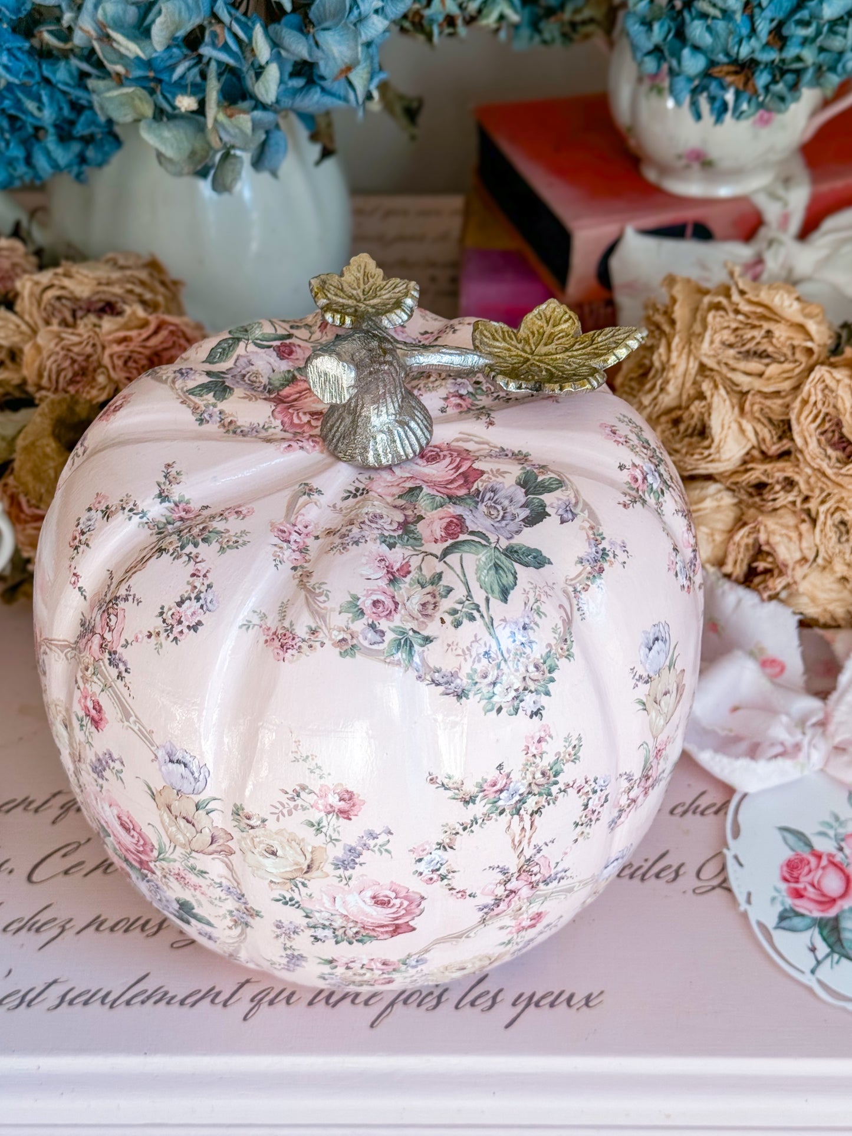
[INFO] breadth of the white ceramic vase at column 214, row 226: 0.13 metres
[INFO] the gold metal pumpkin stem/the white ceramic vase at column 214, row 226 closer to camera: The gold metal pumpkin stem
[INFO] greater longest dimension the gold metal pumpkin stem vs the dried tan rose at column 96, row 291: The gold metal pumpkin stem
